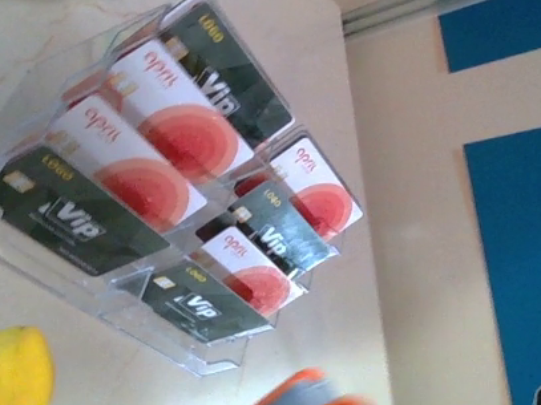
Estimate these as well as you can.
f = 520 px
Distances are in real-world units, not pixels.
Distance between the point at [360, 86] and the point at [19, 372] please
0.774 m.
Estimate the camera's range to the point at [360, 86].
0.812 m.
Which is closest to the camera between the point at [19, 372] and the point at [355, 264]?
The point at [19, 372].
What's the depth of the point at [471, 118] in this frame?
0.722 m.
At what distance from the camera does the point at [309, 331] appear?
0.502 m.
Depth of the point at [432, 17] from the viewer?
0.767 m.
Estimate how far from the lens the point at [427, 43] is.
0.768 m.
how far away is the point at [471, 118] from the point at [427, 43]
0.141 m.
